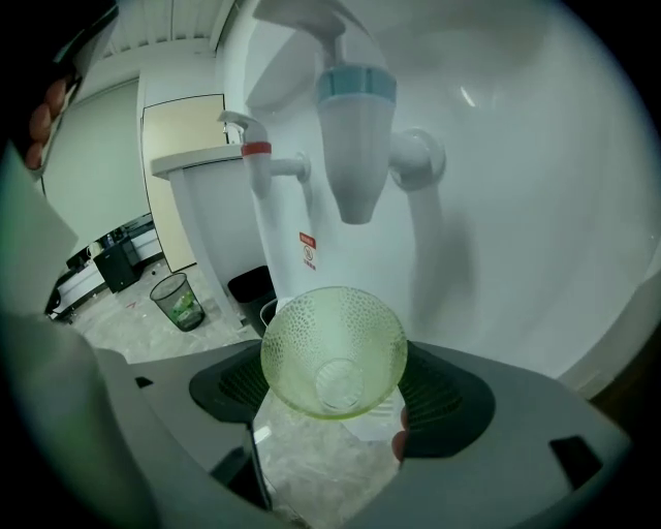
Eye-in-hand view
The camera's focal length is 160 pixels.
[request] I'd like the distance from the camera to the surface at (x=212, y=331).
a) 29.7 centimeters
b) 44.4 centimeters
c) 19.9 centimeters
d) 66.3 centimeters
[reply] d
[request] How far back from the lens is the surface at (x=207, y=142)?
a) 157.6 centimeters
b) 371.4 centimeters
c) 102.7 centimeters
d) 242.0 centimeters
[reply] c
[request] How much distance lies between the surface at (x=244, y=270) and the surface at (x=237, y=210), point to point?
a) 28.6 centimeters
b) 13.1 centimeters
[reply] a
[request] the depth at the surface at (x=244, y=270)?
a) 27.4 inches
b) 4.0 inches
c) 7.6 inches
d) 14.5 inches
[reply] a
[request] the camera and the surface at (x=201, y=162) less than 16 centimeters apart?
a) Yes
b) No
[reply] b
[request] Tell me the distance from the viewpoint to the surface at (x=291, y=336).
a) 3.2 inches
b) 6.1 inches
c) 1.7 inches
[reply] a
